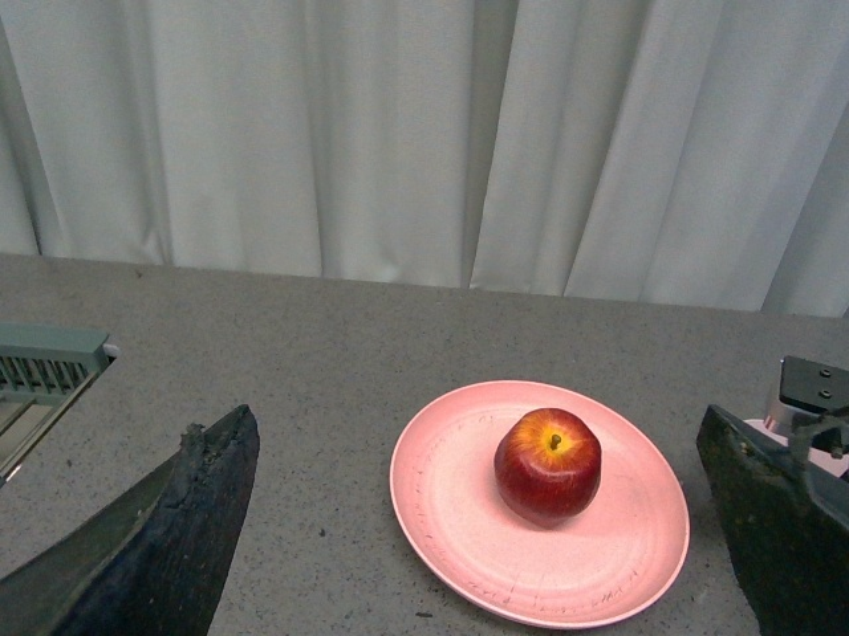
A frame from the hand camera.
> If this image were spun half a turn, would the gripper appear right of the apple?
Yes
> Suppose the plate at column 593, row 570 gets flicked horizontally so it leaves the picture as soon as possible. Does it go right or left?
Right
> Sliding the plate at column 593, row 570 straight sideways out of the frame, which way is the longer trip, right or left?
Left
